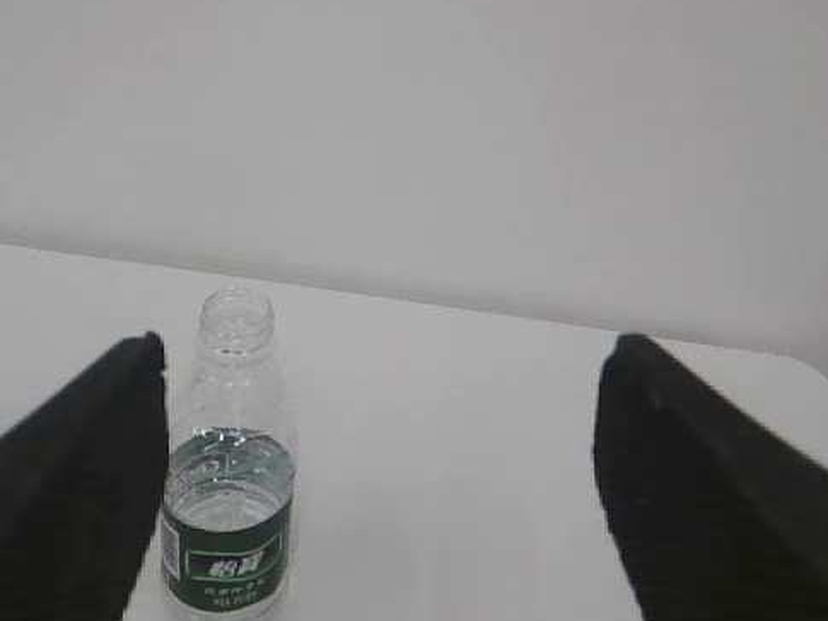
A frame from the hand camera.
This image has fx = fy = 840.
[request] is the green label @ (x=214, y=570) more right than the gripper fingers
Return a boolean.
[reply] False
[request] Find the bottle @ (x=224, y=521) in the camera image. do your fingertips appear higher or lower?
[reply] Higher.
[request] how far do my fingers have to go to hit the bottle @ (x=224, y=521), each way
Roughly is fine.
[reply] Left by 0.06 metres, then down by 0.20 metres, then forward by 0.17 metres.
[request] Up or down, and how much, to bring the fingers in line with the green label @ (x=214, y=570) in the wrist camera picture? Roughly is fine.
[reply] Down by 0.23 metres.
